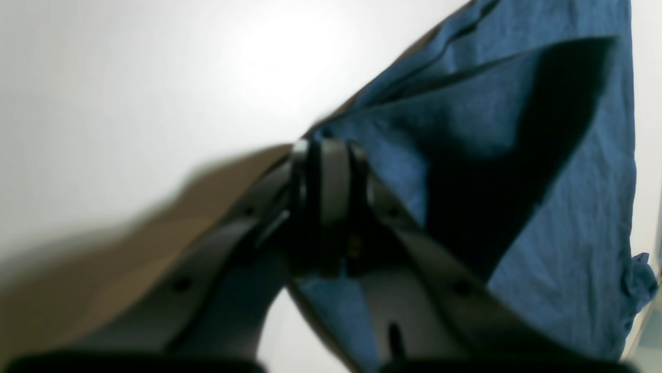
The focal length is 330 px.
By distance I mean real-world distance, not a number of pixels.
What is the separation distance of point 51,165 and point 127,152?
0.058ft

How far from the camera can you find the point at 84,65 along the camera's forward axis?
0.082 meters

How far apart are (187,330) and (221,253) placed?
0.062ft

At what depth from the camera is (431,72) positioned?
0.510 feet

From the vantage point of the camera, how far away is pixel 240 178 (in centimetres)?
11.1

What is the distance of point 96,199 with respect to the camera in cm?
8.8

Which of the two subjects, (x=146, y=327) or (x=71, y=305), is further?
(x=71, y=305)

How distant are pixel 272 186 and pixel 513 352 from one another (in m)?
0.067

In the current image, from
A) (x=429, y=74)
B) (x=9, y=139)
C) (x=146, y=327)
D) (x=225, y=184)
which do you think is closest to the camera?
(x=146, y=327)

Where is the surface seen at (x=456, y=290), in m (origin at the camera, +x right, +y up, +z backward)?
(0.024, -0.020, -0.065)

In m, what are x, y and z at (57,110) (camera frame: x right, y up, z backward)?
(-0.070, 0.019, -0.080)

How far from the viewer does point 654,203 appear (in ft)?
1.609

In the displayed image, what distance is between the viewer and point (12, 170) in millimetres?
77

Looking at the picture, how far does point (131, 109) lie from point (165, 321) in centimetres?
6.3

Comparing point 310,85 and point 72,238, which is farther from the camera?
point 310,85

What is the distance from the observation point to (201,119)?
0.329 ft

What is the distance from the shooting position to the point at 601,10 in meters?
0.244

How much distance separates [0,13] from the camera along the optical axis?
0.234 ft

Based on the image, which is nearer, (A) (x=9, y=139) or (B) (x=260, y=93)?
(A) (x=9, y=139)

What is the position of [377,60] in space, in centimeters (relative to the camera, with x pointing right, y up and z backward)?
(1.9, 5.2, -13.7)

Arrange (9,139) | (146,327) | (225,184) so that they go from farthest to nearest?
(225,184), (9,139), (146,327)

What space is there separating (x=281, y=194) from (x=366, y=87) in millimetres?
68

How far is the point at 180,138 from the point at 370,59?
3.18 inches
